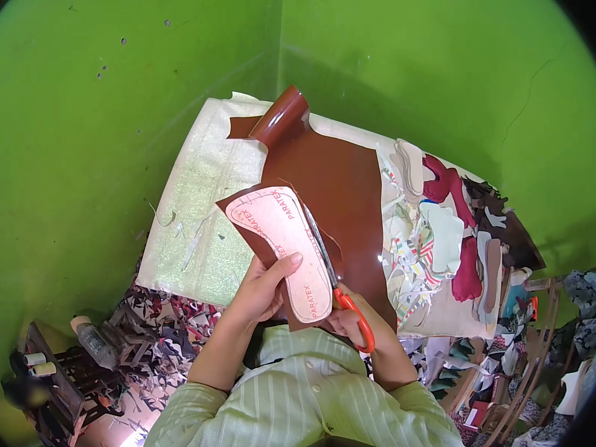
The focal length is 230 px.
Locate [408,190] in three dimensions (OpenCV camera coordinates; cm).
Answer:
(33.3, -10.0, 63.2)

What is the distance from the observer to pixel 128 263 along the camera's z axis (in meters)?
0.97

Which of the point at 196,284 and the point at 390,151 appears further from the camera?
the point at 390,151

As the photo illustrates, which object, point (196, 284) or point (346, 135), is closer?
point (196, 284)

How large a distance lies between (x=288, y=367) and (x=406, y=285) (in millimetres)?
409

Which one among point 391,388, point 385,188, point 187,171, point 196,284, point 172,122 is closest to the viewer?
point 391,388

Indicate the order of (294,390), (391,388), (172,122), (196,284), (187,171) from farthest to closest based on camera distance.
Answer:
(172,122) > (187,171) > (196,284) > (391,388) > (294,390)

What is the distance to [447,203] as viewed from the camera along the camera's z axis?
0.65 metres

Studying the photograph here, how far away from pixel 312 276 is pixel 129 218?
3.152ft

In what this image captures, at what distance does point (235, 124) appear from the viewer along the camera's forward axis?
0.63 m

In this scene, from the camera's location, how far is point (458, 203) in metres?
0.66

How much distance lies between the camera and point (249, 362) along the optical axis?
0.35 meters

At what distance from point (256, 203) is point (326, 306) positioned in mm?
134

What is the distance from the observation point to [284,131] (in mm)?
529

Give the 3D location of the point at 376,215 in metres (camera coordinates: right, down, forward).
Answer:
(0.206, -0.021, 0.577)

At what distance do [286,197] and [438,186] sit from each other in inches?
24.67

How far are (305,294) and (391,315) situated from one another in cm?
34.9

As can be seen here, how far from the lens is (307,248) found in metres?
0.26

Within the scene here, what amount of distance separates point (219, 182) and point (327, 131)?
349 mm

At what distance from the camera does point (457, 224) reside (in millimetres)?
581

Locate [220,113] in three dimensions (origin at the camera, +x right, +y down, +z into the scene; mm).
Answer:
(-231, -338, 619)

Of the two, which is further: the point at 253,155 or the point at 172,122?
the point at 172,122

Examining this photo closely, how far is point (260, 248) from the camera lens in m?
0.26
